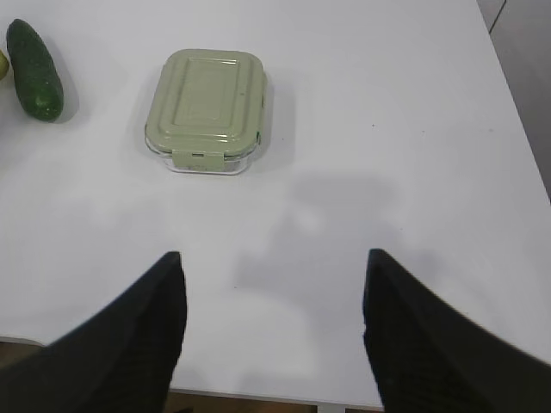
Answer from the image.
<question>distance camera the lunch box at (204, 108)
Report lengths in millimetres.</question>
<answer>About 390 millimetres.</answer>
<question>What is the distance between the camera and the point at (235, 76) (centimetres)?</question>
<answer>About 41.8 centimetres.</answer>
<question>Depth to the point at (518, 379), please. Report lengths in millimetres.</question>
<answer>About 63 millimetres.</answer>
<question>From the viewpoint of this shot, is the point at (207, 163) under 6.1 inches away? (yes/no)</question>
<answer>No.</answer>
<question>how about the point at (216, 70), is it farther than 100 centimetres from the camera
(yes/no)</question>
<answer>No.</answer>
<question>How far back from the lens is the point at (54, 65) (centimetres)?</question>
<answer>About 47.2 centimetres.</answer>
